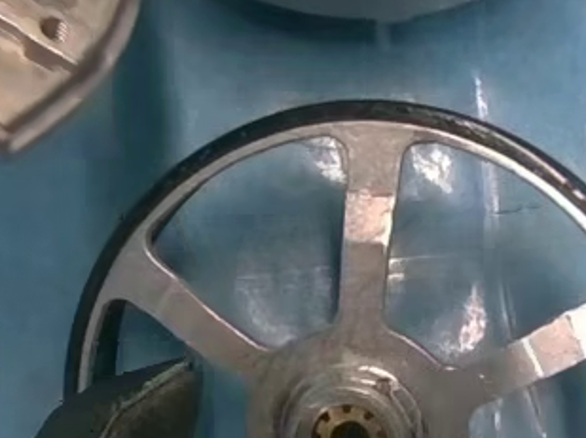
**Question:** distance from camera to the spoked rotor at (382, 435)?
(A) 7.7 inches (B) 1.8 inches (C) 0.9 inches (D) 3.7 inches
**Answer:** (D)

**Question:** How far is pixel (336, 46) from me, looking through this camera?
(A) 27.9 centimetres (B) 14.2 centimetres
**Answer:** (B)

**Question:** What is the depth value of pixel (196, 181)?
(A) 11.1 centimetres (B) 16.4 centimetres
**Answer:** (A)

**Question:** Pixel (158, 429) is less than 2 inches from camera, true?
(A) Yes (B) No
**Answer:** (B)

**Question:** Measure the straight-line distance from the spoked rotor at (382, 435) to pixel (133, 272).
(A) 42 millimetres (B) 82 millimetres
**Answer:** (A)

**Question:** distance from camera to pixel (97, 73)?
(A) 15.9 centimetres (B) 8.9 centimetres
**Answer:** (B)

